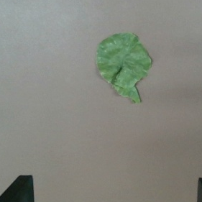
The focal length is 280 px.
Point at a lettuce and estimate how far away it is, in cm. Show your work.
Pixel: (124, 62)
Endpoints: (107, 80), (147, 53)
Apparent span = sqrt((147 - 107)**2 + (80 - 53)**2) = 48 px
True span ~ 10.0 cm
Depth = focal length * true span / apparent span = 280 * 10.0 / 48 = 58.3 cm
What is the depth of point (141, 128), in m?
0.60
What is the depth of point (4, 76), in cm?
57.5
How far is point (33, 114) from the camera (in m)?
0.59
